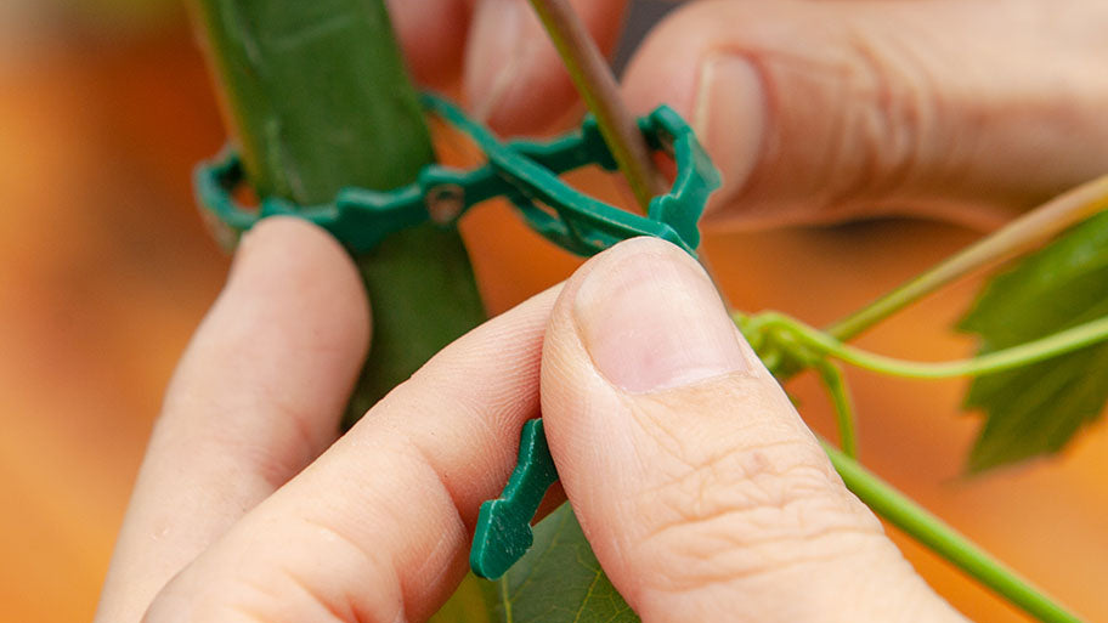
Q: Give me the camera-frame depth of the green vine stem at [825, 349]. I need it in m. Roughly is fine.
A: About 0.18 metres
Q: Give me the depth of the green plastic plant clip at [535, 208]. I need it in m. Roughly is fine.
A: About 0.18 metres
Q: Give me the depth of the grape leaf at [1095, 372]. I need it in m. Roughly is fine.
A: About 0.23 metres
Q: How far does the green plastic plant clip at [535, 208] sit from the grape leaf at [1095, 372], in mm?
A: About 76 millimetres
